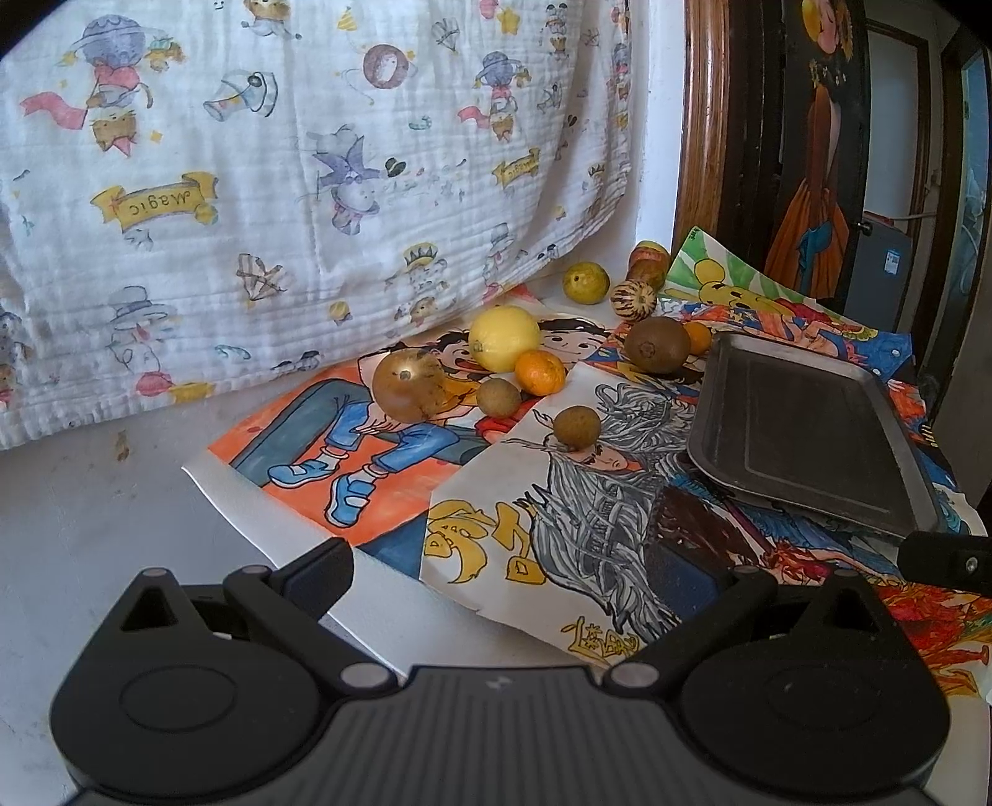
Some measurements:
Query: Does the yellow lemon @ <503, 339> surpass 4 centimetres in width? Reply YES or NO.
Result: YES
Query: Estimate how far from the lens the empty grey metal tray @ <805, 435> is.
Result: 31.3 centimetres
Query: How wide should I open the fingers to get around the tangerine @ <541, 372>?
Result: 3.9 centimetres
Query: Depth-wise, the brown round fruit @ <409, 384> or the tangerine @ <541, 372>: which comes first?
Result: the brown round fruit
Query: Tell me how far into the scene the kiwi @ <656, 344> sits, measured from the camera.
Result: 36.9 centimetres
